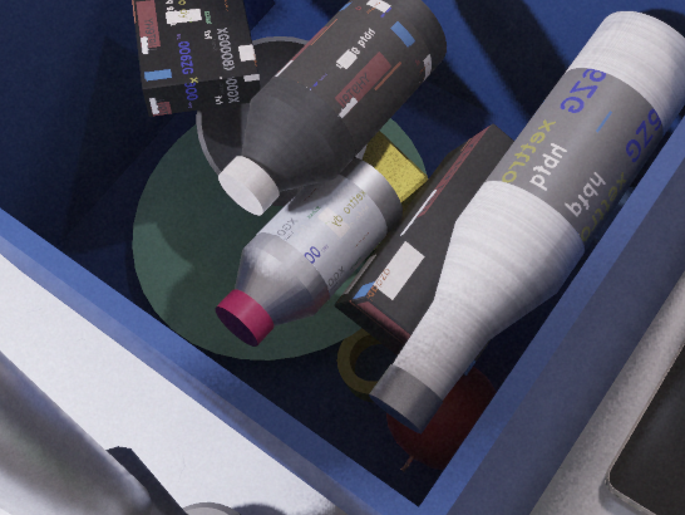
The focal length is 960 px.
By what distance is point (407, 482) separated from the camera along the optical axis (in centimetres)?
59.8

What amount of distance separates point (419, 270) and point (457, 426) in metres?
0.11

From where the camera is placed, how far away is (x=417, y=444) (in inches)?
21.73

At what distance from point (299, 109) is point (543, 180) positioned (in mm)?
130

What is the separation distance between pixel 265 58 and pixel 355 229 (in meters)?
0.16

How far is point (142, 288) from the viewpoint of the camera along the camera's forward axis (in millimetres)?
673

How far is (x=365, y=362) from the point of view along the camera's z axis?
25.10 inches

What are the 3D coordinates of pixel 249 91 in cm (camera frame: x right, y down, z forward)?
(-5.6, -9.9, 57.5)

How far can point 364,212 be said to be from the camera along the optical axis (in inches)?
20.58

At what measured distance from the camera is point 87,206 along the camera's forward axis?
2.393 feet

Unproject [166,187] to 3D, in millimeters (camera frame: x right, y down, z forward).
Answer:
(-128, -51, 709)

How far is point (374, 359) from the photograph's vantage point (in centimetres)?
63.7

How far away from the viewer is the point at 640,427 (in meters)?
0.58

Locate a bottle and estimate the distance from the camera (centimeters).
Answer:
(545, 202), 43.9 centimeters
